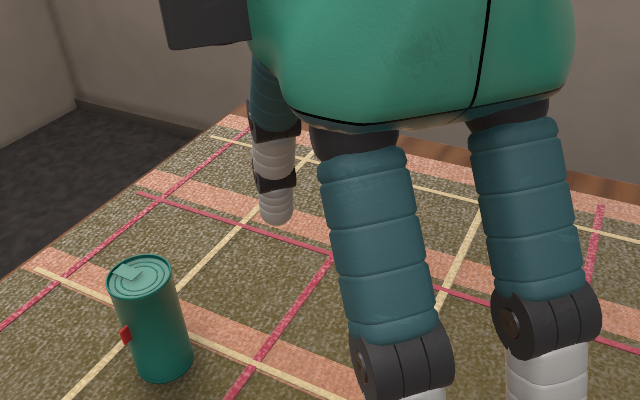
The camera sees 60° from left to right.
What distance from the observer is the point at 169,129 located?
2594 mm

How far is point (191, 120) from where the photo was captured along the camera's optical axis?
8.360ft

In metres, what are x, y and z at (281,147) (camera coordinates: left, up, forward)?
(0.015, 0.020, 0.214)

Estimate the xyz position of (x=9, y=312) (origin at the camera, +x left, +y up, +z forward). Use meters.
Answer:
(0.353, -0.128, 0.627)

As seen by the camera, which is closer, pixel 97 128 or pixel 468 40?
pixel 468 40

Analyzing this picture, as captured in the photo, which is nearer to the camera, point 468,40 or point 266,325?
point 468,40

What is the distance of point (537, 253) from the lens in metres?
0.119

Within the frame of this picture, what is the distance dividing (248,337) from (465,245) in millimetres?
290

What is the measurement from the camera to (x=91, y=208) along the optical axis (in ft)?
6.964

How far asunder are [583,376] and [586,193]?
2.346 ft

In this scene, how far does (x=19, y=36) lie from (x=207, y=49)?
915 mm

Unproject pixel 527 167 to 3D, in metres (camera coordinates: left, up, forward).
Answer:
(-0.045, 0.007, 0.119)

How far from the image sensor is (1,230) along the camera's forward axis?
2.033 metres

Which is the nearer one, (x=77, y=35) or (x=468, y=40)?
(x=468, y=40)

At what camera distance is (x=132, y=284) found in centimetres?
49.0

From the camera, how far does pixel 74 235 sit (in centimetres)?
73.6

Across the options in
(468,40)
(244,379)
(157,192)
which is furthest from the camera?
(157,192)

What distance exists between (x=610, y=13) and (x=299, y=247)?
129.7 centimetres

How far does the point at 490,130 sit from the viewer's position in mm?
121

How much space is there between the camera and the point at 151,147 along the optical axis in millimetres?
2484

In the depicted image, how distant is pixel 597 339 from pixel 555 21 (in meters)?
0.547

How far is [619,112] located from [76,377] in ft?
5.378

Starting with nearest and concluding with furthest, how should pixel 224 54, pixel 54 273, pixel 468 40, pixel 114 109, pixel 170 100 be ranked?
pixel 468 40
pixel 54 273
pixel 224 54
pixel 170 100
pixel 114 109
